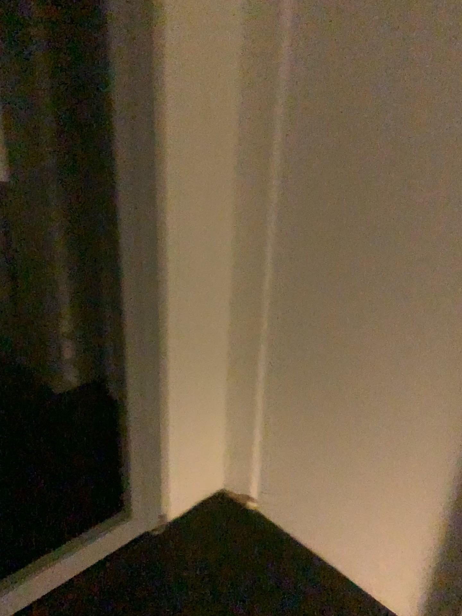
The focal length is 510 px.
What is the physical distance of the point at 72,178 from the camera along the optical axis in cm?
234

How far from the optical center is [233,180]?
156 centimetres

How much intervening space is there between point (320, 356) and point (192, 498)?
2.77ft

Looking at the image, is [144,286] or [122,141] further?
[144,286]

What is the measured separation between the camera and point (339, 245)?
1.36m

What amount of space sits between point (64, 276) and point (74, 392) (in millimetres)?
588

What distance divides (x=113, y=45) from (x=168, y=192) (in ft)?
1.29

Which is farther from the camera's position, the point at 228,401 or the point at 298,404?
the point at 228,401

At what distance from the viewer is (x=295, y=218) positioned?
1438 millimetres

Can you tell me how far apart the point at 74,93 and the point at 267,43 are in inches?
47.1

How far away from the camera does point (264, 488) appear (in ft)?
6.04

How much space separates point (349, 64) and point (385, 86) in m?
0.11

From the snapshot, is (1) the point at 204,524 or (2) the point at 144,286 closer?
(2) the point at 144,286

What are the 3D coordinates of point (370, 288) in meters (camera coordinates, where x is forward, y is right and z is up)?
(1.33, 0.36, 0.03)

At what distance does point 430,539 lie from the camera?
4.55ft

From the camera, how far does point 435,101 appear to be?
109 cm

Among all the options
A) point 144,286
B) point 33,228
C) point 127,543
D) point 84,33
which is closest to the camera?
point 144,286

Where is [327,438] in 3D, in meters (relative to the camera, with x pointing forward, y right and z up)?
(1.56, 0.30, -0.42)

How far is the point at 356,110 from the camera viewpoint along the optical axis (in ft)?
4.04

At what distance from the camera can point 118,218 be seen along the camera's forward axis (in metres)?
1.37

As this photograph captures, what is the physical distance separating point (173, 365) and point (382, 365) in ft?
2.24

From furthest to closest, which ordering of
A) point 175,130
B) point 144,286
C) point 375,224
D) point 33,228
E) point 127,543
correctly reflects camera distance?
point 33,228
point 127,543
point 144,286
point 175,130
point 375,224

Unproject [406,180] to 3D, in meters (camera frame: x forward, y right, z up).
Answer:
(1.18, 0.41, 0.28)
